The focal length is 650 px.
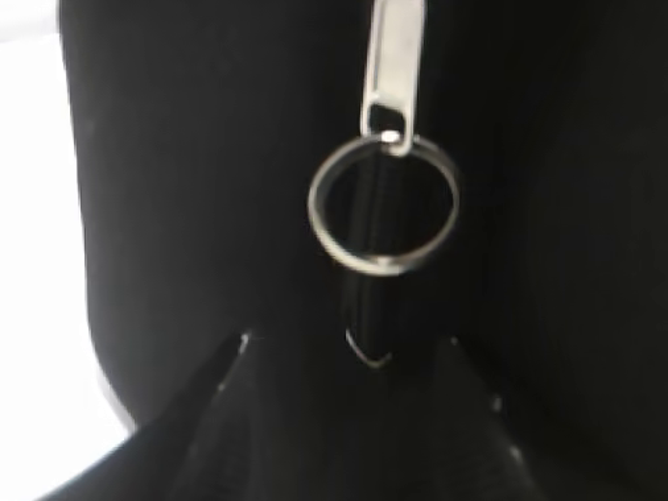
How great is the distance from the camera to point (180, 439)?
8.3 centimetres

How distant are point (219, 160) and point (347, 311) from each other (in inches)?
1.32

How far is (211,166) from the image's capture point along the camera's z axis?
0.111 metres

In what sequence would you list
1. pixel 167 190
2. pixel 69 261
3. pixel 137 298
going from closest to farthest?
pixel 167 190
pixel 137 298
pixel 69 261

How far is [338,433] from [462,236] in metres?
0.044

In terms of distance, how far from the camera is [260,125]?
10.3 cm

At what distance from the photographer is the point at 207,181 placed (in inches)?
4.43

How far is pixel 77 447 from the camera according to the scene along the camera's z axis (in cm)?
17.4

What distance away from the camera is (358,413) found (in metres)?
0.117

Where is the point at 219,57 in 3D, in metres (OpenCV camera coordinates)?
(-0.018, -0.030, 0.099)

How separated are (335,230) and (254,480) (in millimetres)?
59

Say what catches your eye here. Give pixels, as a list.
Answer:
- metal ring (384, 207)

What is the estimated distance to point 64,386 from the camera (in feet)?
0.613

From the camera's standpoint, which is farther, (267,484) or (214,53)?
(267,484)

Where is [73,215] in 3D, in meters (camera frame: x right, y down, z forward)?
(-0.096, -0.013, 0.239)

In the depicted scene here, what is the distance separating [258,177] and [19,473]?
0.113 m

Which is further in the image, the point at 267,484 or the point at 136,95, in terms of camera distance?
the point at 267,484

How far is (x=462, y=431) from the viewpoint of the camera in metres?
0.097
